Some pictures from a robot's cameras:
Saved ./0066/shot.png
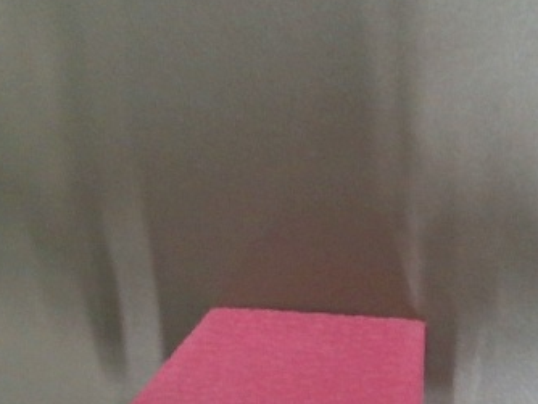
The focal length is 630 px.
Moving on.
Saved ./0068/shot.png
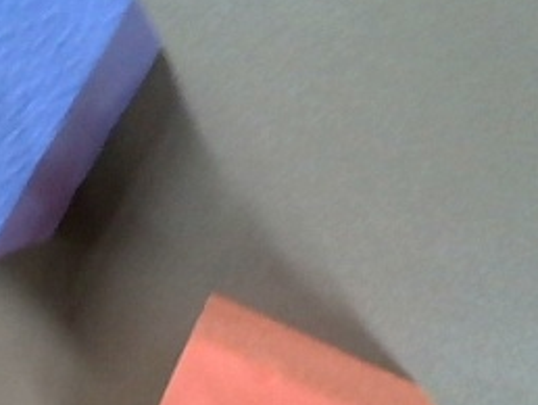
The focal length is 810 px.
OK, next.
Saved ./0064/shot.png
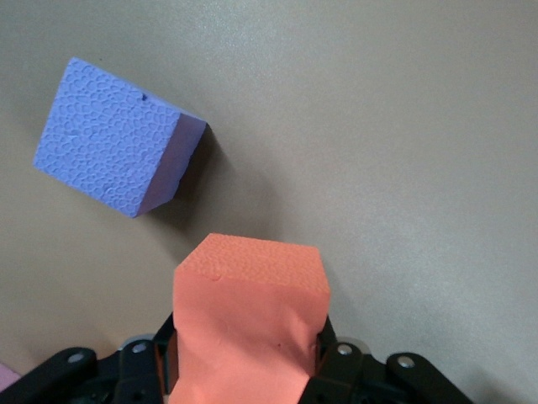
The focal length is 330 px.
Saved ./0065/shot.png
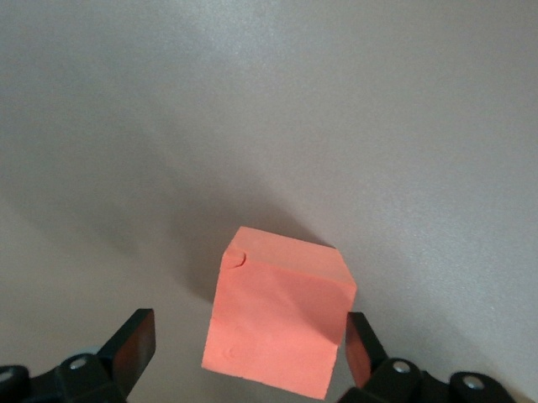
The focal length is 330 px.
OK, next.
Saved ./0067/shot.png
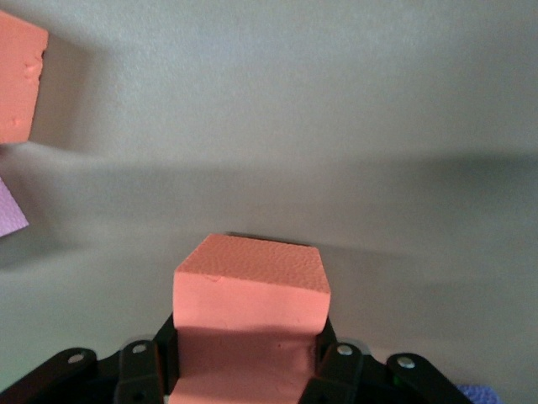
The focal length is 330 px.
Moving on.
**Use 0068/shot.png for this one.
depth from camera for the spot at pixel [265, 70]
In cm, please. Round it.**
21

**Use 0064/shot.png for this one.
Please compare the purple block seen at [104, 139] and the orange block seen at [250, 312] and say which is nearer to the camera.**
orange block

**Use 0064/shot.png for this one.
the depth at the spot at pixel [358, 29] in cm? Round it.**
20

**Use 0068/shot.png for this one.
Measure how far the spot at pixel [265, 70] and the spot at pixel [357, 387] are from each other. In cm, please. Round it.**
8

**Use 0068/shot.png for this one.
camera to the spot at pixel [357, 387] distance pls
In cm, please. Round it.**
18

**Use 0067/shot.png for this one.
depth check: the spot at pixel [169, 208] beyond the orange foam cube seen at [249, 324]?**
Yes.

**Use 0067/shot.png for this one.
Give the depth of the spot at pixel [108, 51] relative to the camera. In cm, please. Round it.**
17

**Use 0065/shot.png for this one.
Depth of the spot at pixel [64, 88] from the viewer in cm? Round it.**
20

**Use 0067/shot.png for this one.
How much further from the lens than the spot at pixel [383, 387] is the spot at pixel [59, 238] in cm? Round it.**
10

